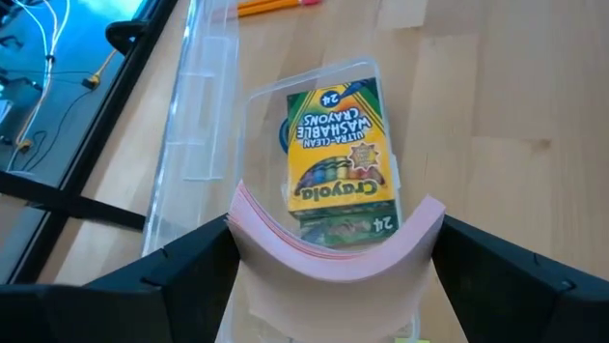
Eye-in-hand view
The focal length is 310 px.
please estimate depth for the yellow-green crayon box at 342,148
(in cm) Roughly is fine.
22 centimetres

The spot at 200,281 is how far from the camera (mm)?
75 millimetres

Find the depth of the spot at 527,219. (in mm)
190 millimetres

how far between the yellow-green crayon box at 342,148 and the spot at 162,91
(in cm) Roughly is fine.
30 centimetres

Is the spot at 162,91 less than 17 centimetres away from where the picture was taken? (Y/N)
N

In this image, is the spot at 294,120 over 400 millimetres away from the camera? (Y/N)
N

